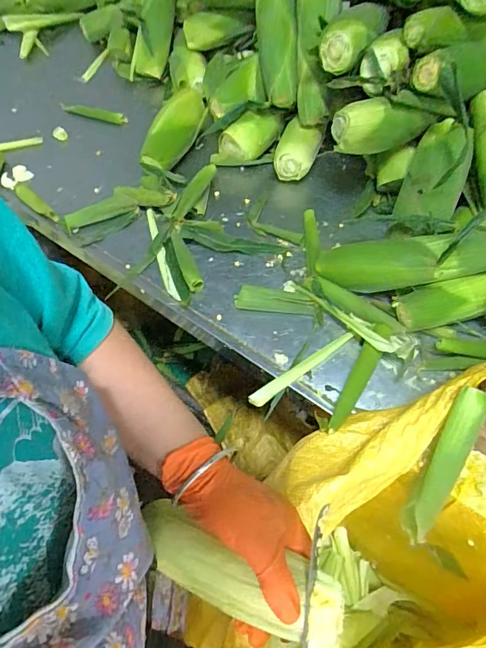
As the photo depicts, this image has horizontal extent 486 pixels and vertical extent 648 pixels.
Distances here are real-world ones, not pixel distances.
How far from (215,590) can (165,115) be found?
79.4cm

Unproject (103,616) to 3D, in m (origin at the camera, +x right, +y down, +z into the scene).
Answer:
(-0.074, 0.154, 0.223)

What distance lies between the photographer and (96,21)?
106.2 cm

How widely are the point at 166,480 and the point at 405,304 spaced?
39.9 cm

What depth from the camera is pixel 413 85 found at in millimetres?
580

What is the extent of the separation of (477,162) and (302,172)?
27.7cm

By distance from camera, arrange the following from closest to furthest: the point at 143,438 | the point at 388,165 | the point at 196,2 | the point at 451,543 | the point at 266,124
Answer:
the point at 143,438 < the point at 451,543 < the point at 388,165 < the point at 266,124 < the point at 196,2

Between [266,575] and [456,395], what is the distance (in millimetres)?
314

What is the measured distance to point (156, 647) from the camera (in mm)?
355

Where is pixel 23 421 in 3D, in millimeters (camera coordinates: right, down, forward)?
(-108, 48, 208)

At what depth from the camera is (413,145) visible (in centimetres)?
65.8

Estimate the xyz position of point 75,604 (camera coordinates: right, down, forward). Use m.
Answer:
(-0.085, 0.143, 0.215)

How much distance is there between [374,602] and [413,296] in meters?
0.584

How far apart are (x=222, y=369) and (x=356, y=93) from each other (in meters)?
0.848

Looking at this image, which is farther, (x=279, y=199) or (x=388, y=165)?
(x=279, y=199)

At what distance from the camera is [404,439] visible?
0.476 metres

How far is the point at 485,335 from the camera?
60.8cm

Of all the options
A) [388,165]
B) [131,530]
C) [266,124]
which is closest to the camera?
[131,530]

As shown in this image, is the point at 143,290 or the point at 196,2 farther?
the point at 196,2

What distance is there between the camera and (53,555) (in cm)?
21.0

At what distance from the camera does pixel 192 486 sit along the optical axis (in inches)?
13.33

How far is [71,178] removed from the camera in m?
0.808

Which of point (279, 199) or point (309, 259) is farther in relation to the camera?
point (279, 199)
